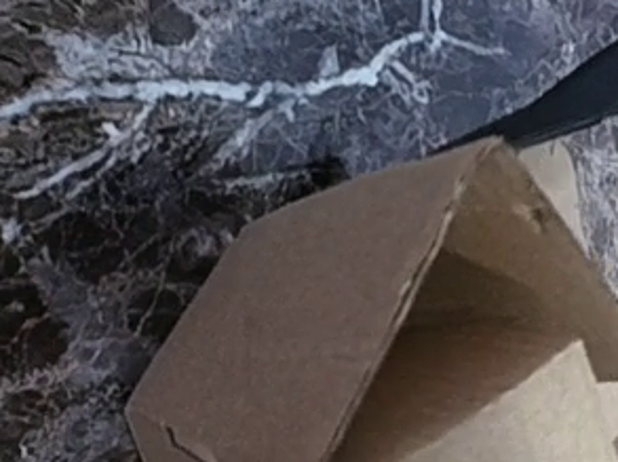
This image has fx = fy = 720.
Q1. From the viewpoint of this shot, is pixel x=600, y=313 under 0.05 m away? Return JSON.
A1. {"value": false}

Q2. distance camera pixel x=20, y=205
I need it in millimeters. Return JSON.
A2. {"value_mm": 173}

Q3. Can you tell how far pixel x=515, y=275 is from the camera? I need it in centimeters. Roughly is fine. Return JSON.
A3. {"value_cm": 13}

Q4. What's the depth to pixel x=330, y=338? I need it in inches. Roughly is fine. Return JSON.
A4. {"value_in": 4}

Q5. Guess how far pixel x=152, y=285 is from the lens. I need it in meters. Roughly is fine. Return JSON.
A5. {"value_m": 0.19}

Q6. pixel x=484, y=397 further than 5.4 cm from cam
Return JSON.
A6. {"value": true}

